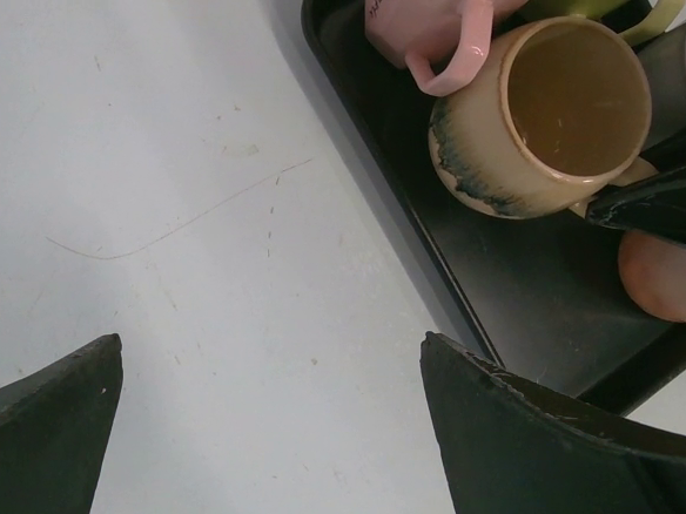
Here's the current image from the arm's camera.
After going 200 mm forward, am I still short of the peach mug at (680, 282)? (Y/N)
N.
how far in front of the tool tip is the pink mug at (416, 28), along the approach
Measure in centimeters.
Along the gripper's pointing direction, the pink mug at (416, 28) lies ahead of the fingertips by 19.8 cm.
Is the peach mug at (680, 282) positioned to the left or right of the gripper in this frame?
In this image, the peach mug at (680, 282) sits on the gripper's right.
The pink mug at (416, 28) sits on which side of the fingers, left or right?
In the photo, the pink mug at (416, 28) is found to the right of the gripper.
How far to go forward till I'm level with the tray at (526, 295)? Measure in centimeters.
The approach depth from the fingertips to the tray at (526, 295) is about 13.3 cm.
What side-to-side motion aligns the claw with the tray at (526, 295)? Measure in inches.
The lateral shift required before the jaws line up with the tray at (526, 295) is 6.8 in to the right.
